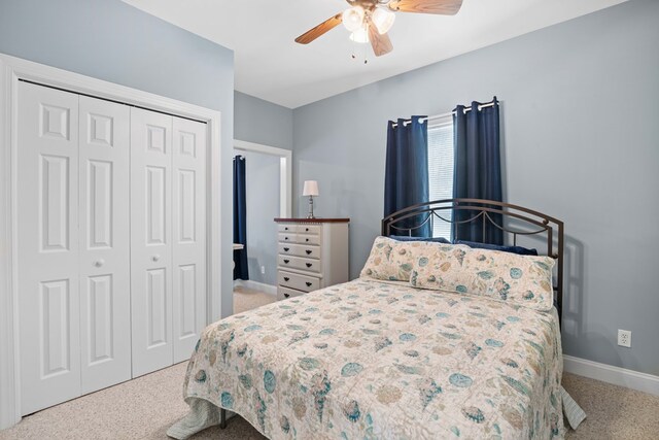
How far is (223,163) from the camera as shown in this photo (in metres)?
2.97

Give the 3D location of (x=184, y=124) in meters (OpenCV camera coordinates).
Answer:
(-1.18, -0.78, 2.72)

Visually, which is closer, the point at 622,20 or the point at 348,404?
the point at 348,404

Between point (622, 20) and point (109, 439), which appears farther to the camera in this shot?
point (622, 20)

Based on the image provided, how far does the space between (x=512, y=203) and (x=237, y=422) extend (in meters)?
2.57

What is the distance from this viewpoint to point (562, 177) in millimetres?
2529

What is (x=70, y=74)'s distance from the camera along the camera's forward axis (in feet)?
6.89

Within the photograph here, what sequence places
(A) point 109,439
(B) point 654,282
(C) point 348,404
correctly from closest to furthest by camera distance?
(C) point 348,404, (A) point 109,439, (B) point 654,282

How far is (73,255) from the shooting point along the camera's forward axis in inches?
85.0

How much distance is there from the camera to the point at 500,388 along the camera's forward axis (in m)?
1.11

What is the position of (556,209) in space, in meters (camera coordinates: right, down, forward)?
(1.74, -0.08, 2.56)

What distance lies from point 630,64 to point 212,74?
3.13 metres

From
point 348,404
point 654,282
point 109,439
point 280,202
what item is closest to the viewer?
point 348,404

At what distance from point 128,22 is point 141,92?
1.57 feet

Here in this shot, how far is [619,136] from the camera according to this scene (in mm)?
2309

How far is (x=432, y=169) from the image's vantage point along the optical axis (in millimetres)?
3268

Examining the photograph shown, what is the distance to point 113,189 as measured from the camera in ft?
7.64

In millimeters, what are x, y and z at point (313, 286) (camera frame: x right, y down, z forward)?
(-173, 726, 3613)

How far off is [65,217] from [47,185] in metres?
0.22

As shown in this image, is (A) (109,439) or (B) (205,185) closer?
(A) (109,439)

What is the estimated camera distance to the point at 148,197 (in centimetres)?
252

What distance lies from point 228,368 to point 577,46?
3.17 m

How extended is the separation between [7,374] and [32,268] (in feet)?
1.96
